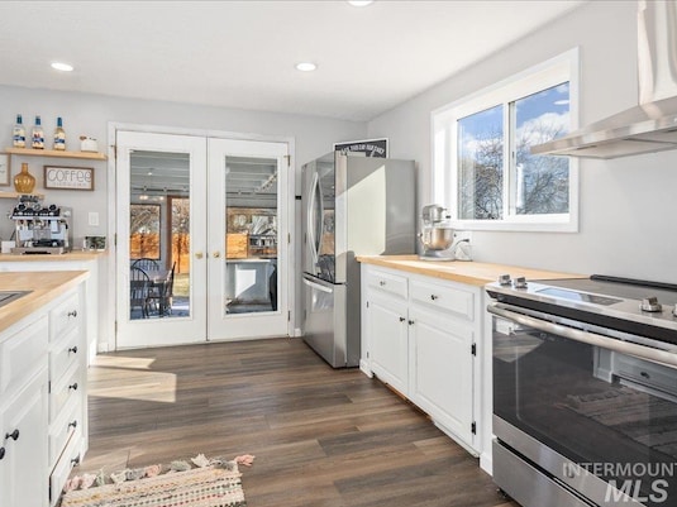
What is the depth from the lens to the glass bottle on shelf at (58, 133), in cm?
388.5
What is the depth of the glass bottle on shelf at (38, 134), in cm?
381.8
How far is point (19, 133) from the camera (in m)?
3.80
